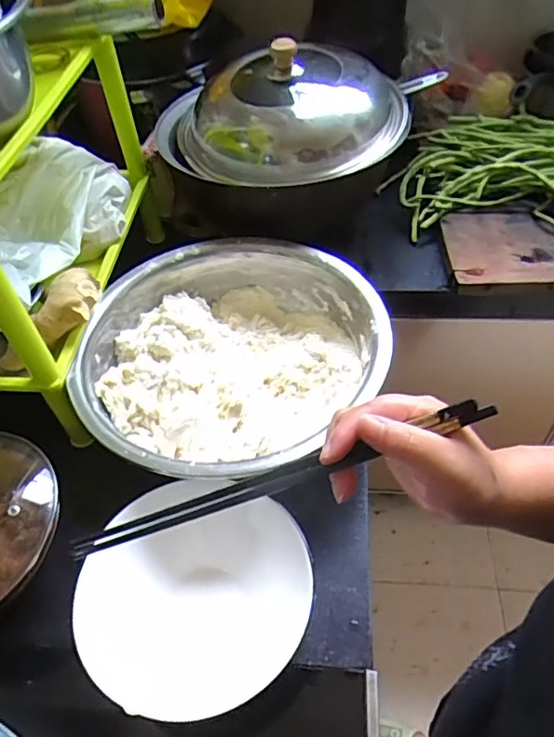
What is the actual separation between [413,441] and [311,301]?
427mm

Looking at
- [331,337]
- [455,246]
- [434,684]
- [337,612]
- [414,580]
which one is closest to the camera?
[337,612]

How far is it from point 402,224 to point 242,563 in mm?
559

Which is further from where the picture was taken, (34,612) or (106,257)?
(106,257)

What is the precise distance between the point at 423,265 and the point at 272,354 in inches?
11.62

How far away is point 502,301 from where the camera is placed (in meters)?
0.764

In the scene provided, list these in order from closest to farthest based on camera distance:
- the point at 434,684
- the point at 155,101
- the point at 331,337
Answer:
1. the point at 331,337
2. the point at 155,101
3. the point at 434,684

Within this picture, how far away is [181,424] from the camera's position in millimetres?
550

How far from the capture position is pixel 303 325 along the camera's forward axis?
0.705 meters

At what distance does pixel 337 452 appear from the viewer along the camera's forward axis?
29.9 centimetres

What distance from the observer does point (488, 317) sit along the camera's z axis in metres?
0.823

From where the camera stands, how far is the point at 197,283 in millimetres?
735

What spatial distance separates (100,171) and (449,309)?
1.741 ft

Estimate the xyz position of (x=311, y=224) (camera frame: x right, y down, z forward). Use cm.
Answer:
(5.0, -20.7, 77.8)

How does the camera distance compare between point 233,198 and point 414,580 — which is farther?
point 414,580

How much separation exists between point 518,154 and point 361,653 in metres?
0.736

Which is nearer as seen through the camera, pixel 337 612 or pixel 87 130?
pixel 337 612

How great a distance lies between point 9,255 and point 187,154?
1.038 ft

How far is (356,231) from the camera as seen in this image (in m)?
0.809

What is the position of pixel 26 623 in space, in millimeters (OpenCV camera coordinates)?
(-237, 242, 503)

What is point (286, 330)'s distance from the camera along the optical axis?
2.316 ft

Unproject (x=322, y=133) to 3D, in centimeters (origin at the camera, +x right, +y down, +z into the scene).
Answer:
(6.0, -30.8, 70.8)

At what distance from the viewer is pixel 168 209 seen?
93.4 cm
